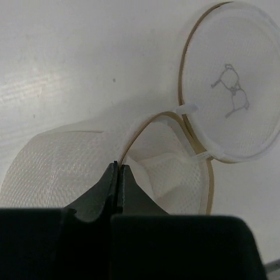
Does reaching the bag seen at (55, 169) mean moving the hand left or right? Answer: left
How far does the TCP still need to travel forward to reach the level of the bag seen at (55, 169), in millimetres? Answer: 47
